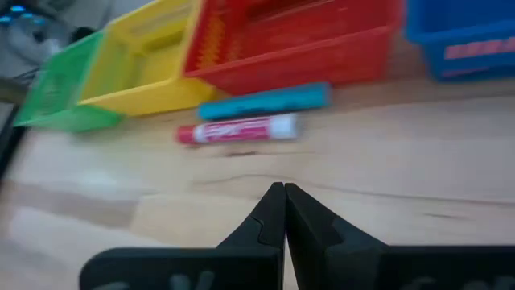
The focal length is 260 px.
| the pink marker width estimate (cm) | 1.6 |
| measured depth of the pink marker (cm) | 19.4 |
